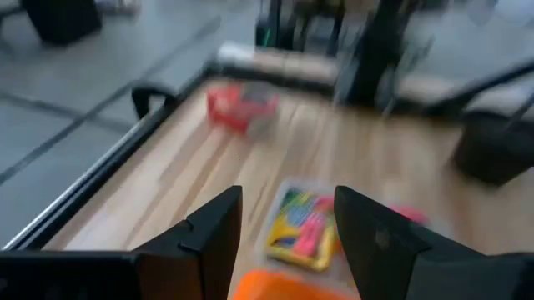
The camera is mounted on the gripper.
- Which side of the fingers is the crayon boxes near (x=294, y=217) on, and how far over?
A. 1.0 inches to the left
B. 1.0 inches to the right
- B.
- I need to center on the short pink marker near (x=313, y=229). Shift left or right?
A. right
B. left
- A.
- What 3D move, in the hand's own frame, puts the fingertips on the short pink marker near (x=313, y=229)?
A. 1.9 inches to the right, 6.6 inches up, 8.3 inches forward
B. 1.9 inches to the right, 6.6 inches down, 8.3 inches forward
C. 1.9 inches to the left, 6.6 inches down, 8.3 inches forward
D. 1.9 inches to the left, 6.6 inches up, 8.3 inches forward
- B.
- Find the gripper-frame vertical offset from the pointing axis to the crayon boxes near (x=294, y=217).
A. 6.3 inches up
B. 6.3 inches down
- B.
